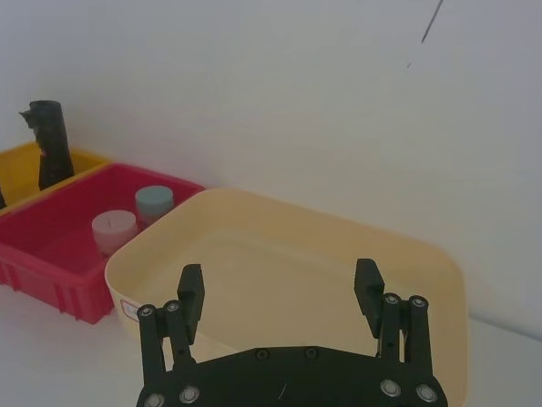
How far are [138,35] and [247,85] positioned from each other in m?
0.17

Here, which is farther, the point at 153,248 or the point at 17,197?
the point at 17,197

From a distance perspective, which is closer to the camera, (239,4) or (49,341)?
(49,341)

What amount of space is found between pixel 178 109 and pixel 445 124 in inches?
13.82

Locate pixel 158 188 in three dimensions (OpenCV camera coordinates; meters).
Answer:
(-0.156, -0.020, 0.492)

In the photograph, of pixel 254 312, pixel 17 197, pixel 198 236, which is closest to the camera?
pixel 254 312

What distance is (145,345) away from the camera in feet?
0.43

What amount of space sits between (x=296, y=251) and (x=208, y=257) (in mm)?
128

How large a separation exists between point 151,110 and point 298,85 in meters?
0.23

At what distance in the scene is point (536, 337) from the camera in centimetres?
45.2

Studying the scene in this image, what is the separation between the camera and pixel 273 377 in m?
0.11

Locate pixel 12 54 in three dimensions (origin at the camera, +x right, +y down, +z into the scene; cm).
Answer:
(-43.3, -25.1, 58.8)

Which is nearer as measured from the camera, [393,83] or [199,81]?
[393,83]

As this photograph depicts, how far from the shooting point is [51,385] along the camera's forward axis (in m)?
0.34

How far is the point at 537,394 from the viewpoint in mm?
381

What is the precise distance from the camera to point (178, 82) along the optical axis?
19.48 inches

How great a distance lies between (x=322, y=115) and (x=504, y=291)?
31.8 centimetres

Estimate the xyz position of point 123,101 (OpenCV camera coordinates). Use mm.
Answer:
(-227, -157, 546)

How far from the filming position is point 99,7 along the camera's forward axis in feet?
1.60

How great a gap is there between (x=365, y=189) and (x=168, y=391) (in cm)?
39.6

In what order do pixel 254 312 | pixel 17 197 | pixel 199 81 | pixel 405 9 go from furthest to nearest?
pixel 17 197 > pixel 199 81 > pixel 254 312 > pixel 405 9

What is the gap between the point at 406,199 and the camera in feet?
1.47

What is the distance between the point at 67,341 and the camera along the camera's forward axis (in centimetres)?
37.2
